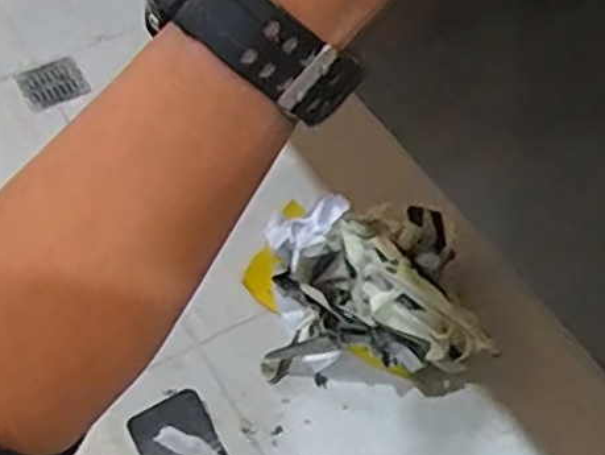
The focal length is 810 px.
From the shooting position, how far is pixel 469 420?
3.300ft

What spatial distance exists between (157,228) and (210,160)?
2.8 centimetres

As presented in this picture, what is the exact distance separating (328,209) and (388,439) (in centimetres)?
28.8

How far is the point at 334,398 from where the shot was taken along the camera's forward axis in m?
1.01

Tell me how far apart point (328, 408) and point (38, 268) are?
794mm

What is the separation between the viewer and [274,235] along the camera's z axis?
1074mm

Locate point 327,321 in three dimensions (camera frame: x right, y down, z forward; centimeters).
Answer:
(2.8, 11.3, 98.2)

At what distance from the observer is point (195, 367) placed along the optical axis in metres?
1.04

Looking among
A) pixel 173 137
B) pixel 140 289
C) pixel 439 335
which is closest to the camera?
pixel 173 137

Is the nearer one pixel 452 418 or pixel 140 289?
pixel 140 289

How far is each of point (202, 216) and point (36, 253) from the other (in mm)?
54

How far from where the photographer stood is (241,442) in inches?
38.12

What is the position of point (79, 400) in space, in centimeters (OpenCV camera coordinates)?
(-7.6, 5.9, 27.0)

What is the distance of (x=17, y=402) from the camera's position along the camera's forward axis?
25.9cm

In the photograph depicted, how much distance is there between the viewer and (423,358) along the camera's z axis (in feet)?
3.17

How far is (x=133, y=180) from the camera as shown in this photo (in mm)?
242

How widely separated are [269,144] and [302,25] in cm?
4.3

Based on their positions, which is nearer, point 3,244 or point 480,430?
point 3,244

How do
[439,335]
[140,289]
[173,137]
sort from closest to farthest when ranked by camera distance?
1. [173,137]
2. [140,289]
3. [439,335]

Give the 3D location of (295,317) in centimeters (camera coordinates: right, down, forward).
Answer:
(-1.0, 11.8, 106.6)

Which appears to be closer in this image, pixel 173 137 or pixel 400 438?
pixel 173 137

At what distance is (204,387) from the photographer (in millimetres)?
1018

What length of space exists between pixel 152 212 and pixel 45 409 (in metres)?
0.08
